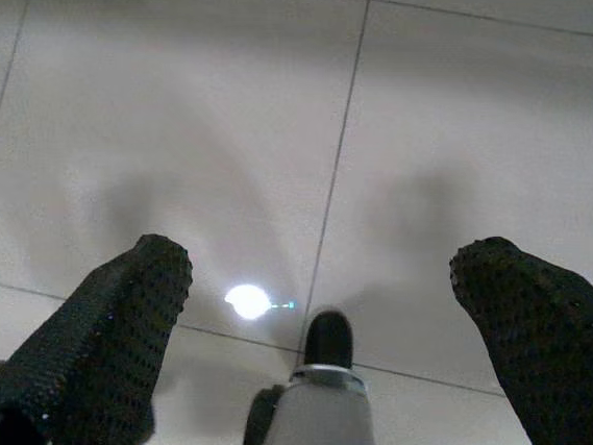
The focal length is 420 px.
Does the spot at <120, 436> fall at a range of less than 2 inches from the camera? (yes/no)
No.
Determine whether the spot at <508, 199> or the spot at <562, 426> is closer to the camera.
The spot at <562, 426>.
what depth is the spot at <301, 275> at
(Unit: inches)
24.0 inches.
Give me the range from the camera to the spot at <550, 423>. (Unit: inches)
2.9 inches.
